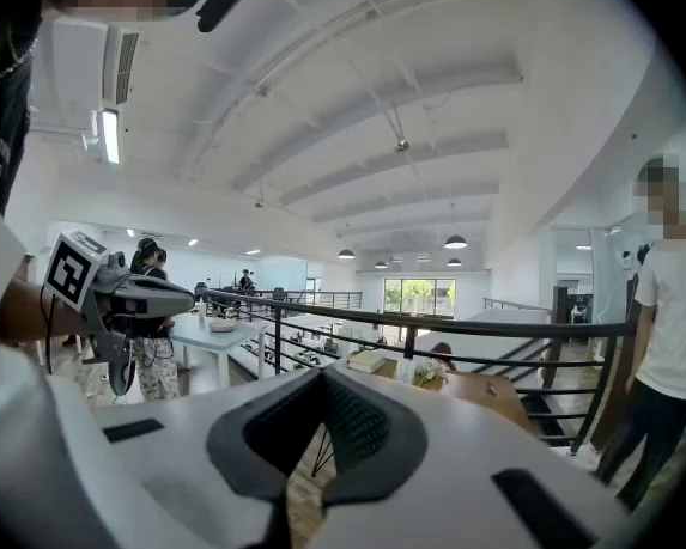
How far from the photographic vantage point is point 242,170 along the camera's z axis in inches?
129.72

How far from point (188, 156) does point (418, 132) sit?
4098mm

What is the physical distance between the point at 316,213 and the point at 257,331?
16.562 ft

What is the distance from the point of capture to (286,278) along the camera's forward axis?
6.01 m

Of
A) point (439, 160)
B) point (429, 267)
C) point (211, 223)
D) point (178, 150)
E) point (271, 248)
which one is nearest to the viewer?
point (178, 150)

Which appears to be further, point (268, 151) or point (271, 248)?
point (271, 248)

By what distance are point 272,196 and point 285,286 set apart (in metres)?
2.95

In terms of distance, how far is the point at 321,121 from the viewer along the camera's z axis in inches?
91.83

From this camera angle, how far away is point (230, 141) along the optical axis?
7.860 ft

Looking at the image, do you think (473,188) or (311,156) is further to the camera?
(473,188)

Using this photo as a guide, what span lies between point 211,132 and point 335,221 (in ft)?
15.20

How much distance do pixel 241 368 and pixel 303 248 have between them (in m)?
4.29

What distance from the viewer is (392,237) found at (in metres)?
6.97

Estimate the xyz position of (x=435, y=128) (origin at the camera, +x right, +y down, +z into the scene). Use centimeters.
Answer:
(155.0, -237.3, 234.7)

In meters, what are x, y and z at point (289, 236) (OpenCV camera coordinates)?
(-1.659, -1.193, 5.374)

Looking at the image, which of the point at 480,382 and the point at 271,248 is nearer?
the point at 480,382

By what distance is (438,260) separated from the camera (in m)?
6.59

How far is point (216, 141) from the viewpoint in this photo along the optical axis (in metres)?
2.27

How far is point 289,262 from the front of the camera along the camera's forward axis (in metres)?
6.12

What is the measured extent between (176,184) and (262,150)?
2.34m

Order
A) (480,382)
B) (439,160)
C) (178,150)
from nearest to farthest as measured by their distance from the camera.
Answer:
(480,382)
(178,150)
(439,160)

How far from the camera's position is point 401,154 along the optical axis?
3204 millimetres

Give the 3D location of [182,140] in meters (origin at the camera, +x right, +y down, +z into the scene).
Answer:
(-2.592, -2.245, 1.909)
